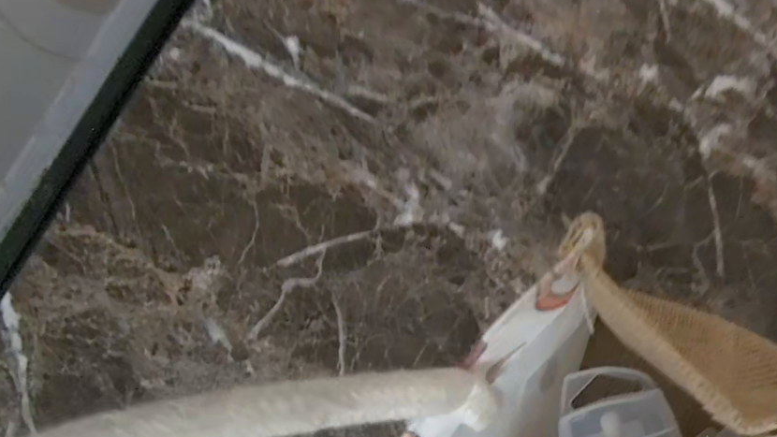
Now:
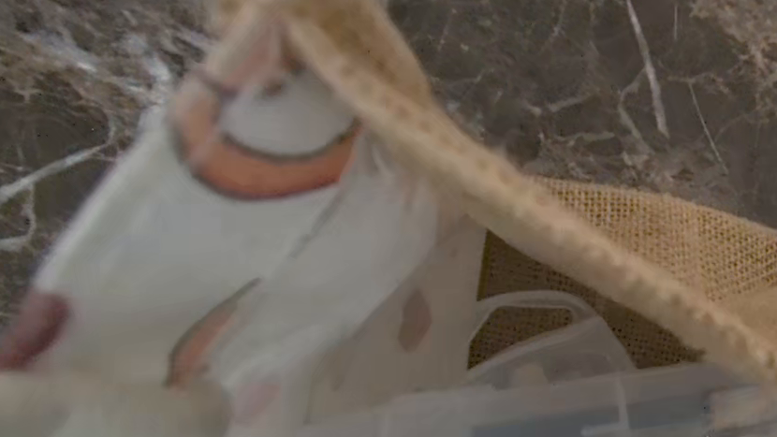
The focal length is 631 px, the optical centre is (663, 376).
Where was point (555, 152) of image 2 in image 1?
[647, 276]
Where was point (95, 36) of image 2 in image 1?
[380, 167]
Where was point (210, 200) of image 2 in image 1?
[534, 311]
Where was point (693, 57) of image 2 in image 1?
[748, 228]
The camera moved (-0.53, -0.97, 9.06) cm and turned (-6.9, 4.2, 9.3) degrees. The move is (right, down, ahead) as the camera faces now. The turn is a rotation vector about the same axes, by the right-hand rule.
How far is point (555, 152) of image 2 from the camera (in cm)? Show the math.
Same point in image 1: (647, 276)
Lens distortion: small, but non-square pixels can throw off triangulation
Depth ≈ 20.2 cm
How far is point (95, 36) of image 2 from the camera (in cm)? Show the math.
Same point in image 1: (380, 167)
Lens distortion: small, but non-square pixels can throw off triangulation
Depth ≈ 18.0 cm
